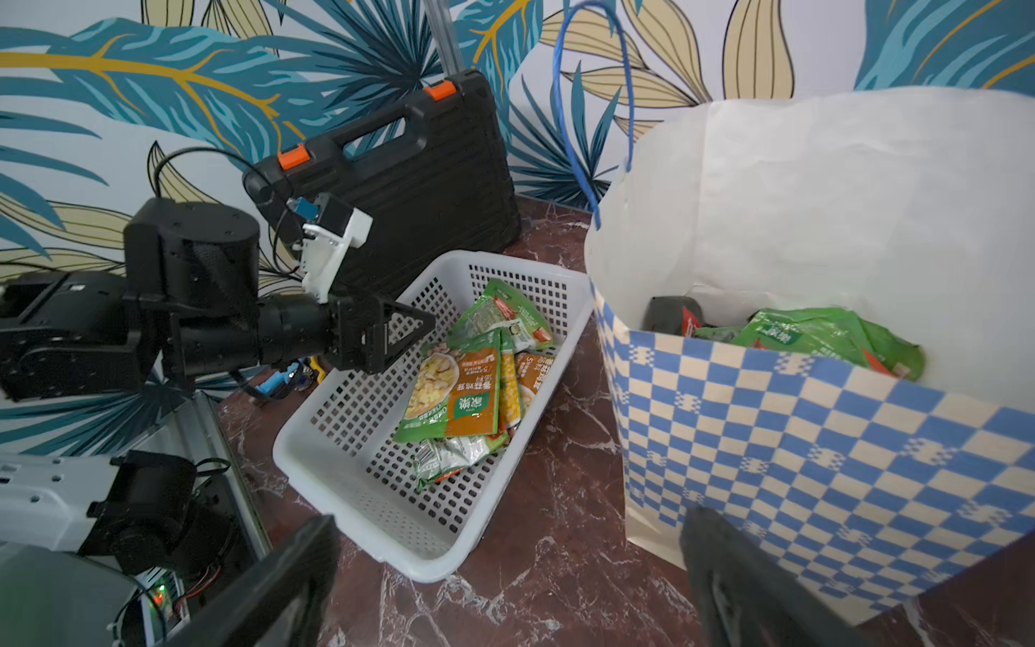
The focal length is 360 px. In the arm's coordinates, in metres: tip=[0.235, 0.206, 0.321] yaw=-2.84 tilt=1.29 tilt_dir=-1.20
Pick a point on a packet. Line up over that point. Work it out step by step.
Packet: at (454, 398)
Where the gripper would land: below the picture
Gap right in the picture ≈ -0.127 m
Gap up in the picture ≈ 0.233 m
Picture right, in the arm's axes = (cos(yaw), sin(yaw)) = (cos(-2.84), sin(-2.84)) = (-0.955, -0.297)
Picture up, in the arm's axes = (-sin(yaw), cos(yaw)) = (0.297, -0.955)
Move = gap right × picture right + gap up × picture up = -0.127 × (-0.955, -0.297) + 0.233 × (0.297, -0.955) = (0.190, -0.185) m
Target = tip + move = (0.235, 0.206) + (0.190, -0.185) = (0.425, 0.021) m
Length of the move = √(0.190² + (-0.185)²) = 0.265 m
Lined up before the move (within 0.02 m)? 0.265 ≥ 0.02, so no
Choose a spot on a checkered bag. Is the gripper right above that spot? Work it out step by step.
Checkered bag: at (871, 475)
Where the gripper would land: below the picture
Gap right in the picture ≈ 0.140 m
Gap up in the picture ≈ 0.038 m
Picture right, in the arm's axes = (cos(yaw), sin(yaw)) = (cos(-2.84), sin(-2.84)) = (-0.955, -0.297)
Picture up, in the arm's axes = (-sin(yaw), cos(yaw)) = (0.297, -0.955)
Move = gap right × picture right + gap up × picture up = 0.140 × (-0.955, -0.297) + 0.038 × (0.297, -0.955) = (-0.122, -0.078) m
Target = tip + move = (0.235, 0.206) + (-0.122, -0.078) = (0.113, 0.128) m
Length of the move = √((-0.122)² + (-0.078)²) = 0.145 m
Lined up (within 0.02 m)? 0.145 ≥ 0.02, so no
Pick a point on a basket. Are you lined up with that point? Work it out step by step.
Basket: at (343, 463)
Where the gripper would land: below the picture
Gap right in the picture ≈ -0.278 m
Gap up in the picture ≈ 0.182 m
Picture right, in the arm's axes = (cos(yaw), sin(yaw)) = (cos(-2.84), sin(-2.84)) = (-0.955, -0.297)
Picture up, in the arm's axes = (-sin(yaw), cos(yaw)) = (0.297, -0.955)
Move = gap right × picture right + gap up × picture up = -0.278 × (-0.955, -0.297) + 0.182 × (0.297, -0.955) = (0.320, -0.091) m
Target = tip + move = (0.235, 0.206) + (0.320, -0.091) = (0.555, 0.115) m
Length of the move = √(0.320² + (-0.091)²) = 0.333 m
Lined up (within 0.02 m)? 0.333 ≥ 0.02, so no
